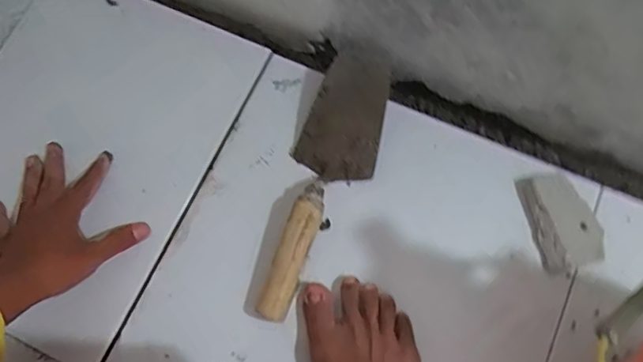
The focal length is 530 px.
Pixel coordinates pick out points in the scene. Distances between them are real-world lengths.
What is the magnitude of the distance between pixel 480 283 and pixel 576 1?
11.26 inches

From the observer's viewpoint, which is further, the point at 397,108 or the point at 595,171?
the point at 595,171

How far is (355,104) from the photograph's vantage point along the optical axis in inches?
22.47

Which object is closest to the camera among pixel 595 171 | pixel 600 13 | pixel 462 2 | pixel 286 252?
pixel 600 13

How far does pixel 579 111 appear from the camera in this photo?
542mm

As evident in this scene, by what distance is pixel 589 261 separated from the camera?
543 millimetres

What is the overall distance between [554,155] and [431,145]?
173mm

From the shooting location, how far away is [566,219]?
0.55 m

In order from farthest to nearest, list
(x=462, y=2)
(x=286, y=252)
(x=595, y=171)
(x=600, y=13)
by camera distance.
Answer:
(x=595, y=171), (x=286, y=252), (x=462, y=2), (x=600, y=13)

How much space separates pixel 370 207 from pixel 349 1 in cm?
21.6

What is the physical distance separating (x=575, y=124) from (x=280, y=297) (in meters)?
0.35

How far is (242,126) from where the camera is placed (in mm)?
611

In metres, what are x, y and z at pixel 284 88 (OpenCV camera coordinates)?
(-0.043, -0.108, 0.623)

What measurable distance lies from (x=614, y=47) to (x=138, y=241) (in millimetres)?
483

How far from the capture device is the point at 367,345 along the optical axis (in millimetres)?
499

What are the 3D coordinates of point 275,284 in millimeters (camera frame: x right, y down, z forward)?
(-45, 101, 520)

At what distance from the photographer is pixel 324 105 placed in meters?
0.58

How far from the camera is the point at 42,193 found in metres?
0.55

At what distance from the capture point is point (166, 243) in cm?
56.7

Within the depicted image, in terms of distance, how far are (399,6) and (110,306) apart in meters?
0.41

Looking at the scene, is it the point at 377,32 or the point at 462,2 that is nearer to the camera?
the point at 462,2

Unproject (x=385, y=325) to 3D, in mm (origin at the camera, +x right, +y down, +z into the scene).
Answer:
(61, 138, 509)

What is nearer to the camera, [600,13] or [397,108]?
[600,13]
